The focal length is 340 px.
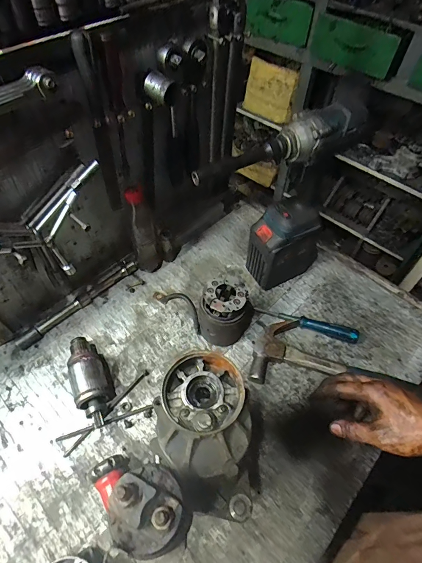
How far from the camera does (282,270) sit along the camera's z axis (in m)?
0.65

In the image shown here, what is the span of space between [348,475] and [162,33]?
0.69 meters

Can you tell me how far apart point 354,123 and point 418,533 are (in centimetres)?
134.0

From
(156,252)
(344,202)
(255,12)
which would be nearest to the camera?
(156,252)

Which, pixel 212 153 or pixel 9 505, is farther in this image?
pixel 212 153

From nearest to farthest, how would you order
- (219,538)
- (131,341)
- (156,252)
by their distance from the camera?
(219,538) < (131,341) < (156,252)

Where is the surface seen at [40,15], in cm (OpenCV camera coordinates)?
(-18.5, -28.6, 36.6)

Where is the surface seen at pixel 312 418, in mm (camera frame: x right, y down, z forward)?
(163, 219, 543)

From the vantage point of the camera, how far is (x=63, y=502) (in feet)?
1.55

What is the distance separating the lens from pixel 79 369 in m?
0.54

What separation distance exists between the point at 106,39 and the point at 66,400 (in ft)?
1.72

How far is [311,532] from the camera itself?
17.98 inches

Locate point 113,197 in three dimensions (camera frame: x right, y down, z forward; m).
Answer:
(-0.168, -0.145, 0.583)

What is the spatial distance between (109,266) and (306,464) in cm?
50.9

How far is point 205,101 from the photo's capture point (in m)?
0.60

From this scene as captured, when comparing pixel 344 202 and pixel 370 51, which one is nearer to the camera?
pixel 370 51

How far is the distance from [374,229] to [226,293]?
1.21 m

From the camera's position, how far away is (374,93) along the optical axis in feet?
4.02

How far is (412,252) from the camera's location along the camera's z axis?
55.64 inches

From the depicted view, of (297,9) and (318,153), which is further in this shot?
(318,153)

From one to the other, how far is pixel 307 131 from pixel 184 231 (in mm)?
363

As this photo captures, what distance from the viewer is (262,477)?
1.617 feet

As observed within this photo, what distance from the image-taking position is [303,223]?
0.58 meters
